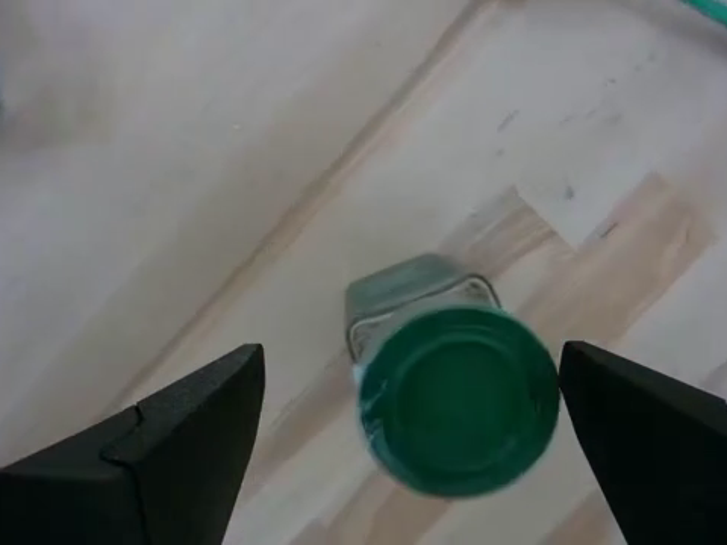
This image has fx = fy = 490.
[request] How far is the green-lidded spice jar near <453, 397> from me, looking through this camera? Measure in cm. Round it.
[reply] Looks like 10 cm.
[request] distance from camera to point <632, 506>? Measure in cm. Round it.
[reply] It's 8 cm away.
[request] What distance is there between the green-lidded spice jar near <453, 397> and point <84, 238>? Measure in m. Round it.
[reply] Straight line: 0.17 m.
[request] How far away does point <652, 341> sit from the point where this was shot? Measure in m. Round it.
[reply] Depth: 0.21 m.
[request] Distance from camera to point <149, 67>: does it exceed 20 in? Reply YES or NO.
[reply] NO.
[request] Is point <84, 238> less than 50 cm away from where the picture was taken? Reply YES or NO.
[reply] YES.
